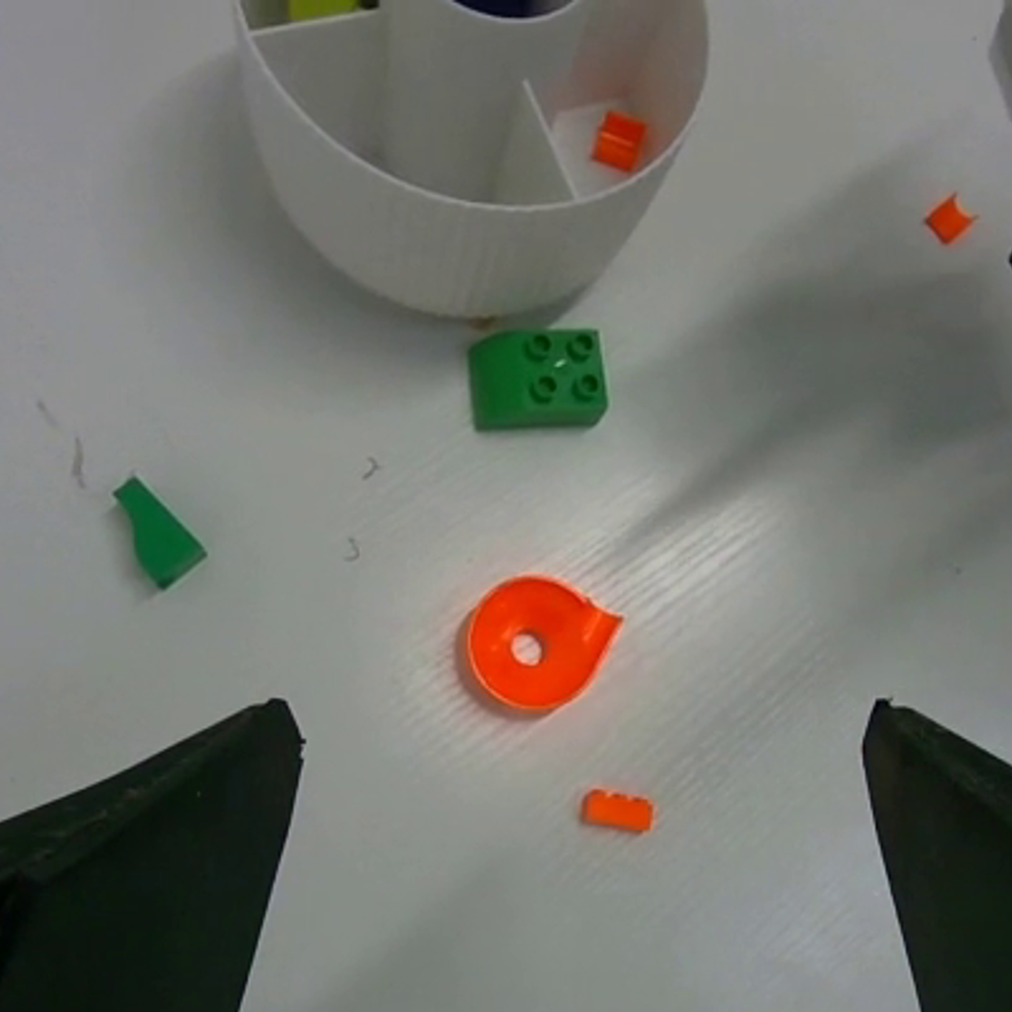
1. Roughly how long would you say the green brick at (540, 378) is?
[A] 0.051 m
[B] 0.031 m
[A]
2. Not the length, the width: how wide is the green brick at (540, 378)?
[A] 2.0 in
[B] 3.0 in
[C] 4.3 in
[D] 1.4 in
[D]
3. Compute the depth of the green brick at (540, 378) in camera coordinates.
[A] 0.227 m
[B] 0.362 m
[B]
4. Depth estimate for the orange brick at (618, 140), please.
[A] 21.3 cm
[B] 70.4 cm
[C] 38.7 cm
[C]
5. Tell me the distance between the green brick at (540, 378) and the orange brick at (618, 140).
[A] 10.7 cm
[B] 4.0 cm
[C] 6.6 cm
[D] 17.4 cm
[A]
